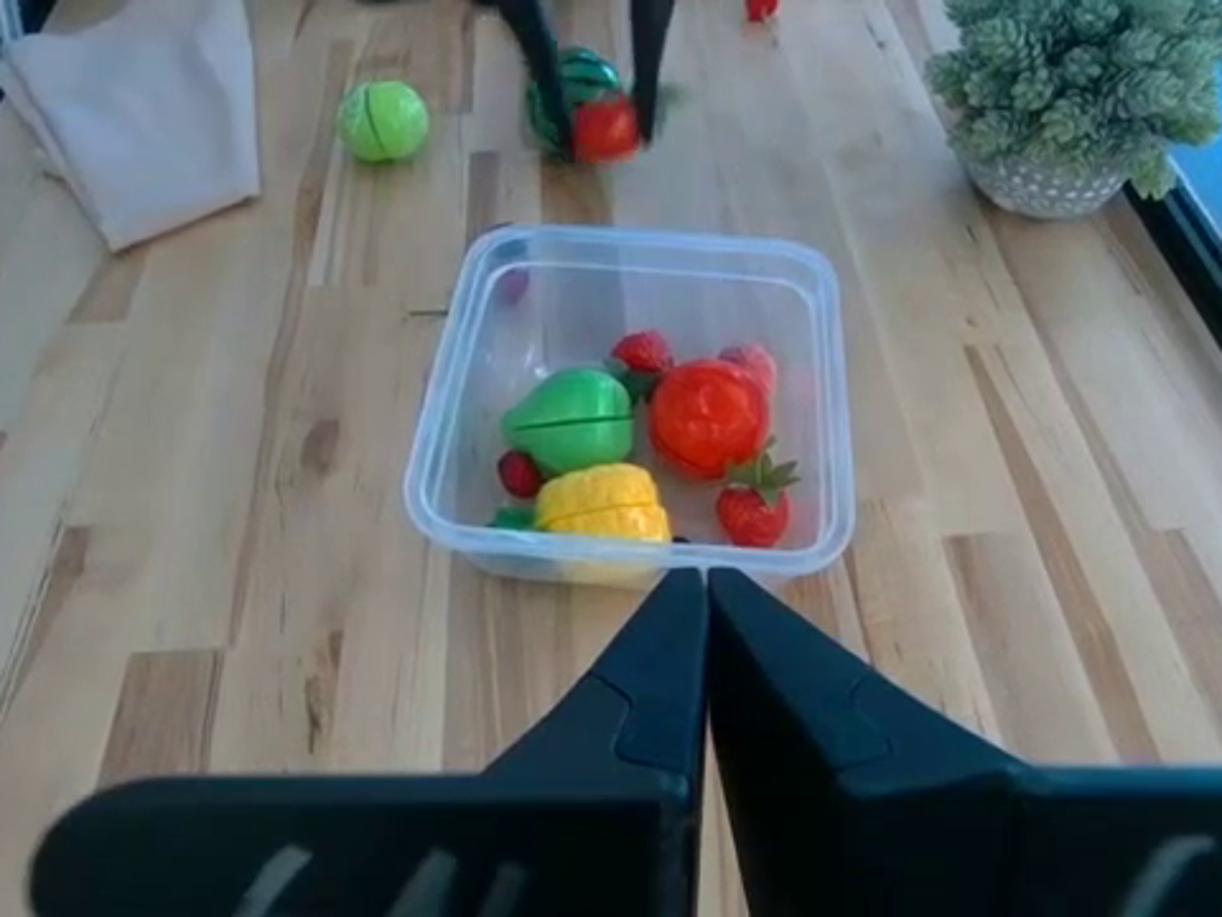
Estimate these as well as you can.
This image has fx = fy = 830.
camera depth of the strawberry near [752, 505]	361 millimetres
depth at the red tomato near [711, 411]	364 millimetres
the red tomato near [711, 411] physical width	52 millimetres
